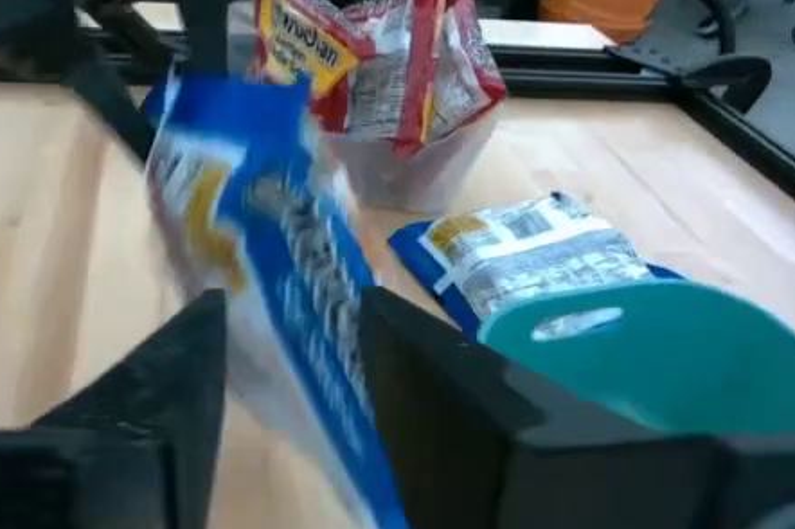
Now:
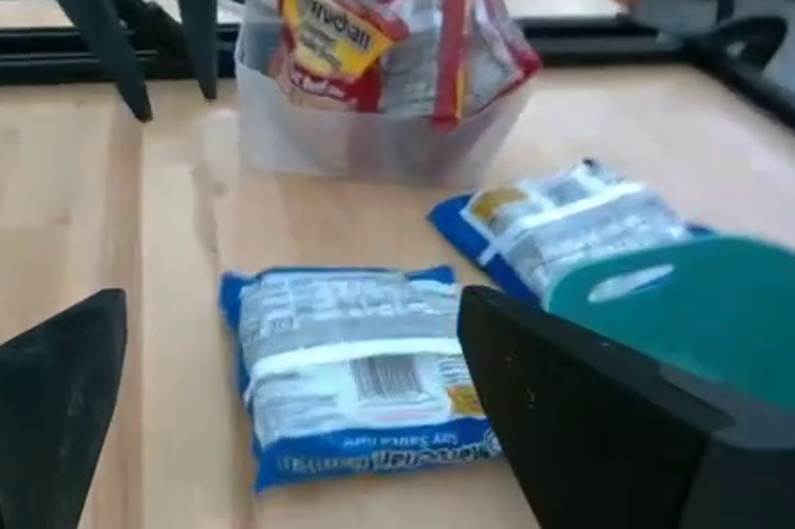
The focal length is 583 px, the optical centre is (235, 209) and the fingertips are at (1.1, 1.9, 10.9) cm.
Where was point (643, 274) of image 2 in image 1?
[594, 314]
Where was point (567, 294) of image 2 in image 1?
[508, 328]
